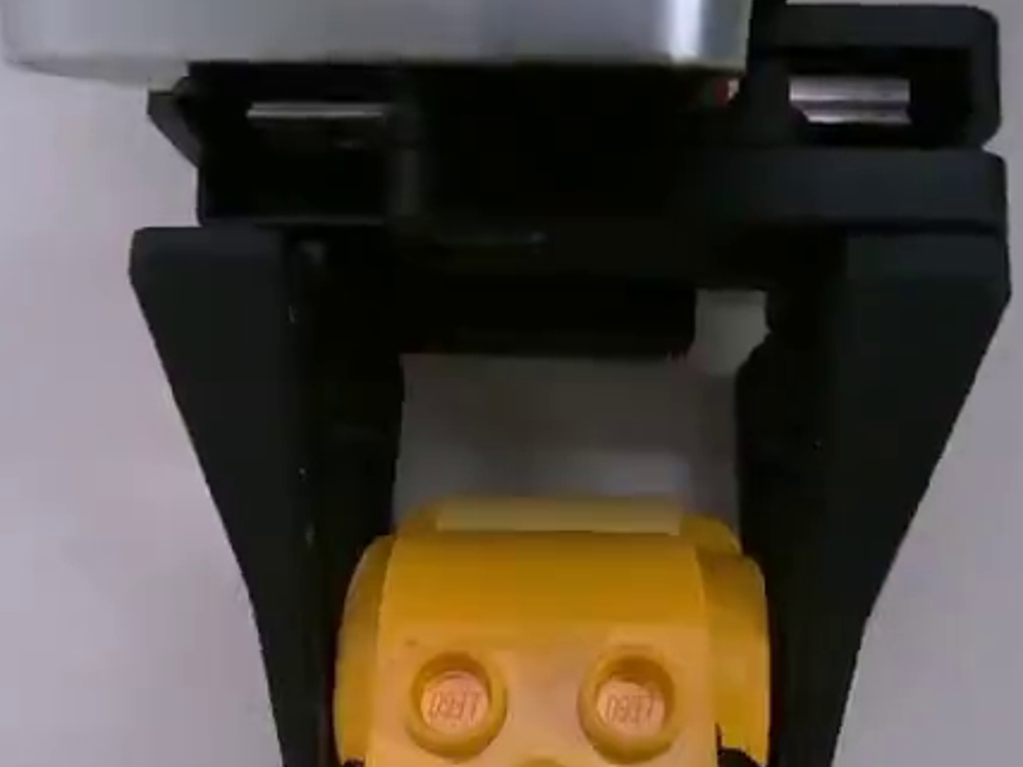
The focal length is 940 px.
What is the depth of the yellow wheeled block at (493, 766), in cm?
8.3
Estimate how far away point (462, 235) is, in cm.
10.5
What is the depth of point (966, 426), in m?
0.161
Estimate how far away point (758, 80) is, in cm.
10.1
